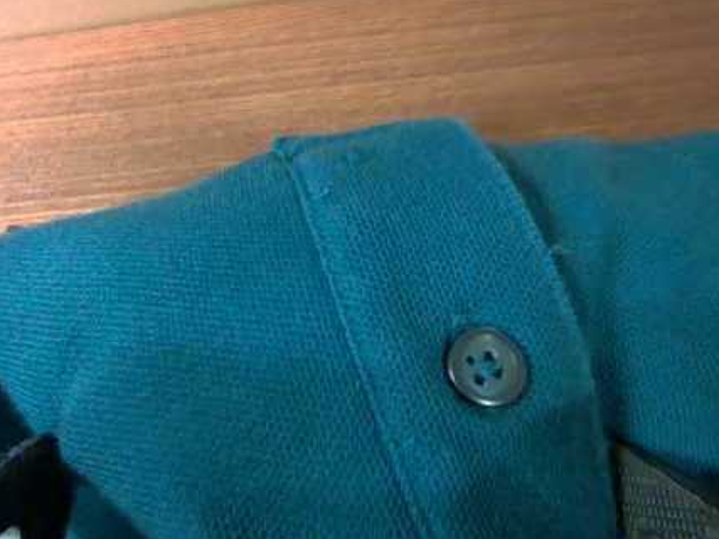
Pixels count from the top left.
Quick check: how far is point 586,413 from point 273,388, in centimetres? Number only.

5

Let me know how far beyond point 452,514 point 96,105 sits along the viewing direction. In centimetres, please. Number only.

16

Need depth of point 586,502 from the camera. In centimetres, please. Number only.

9

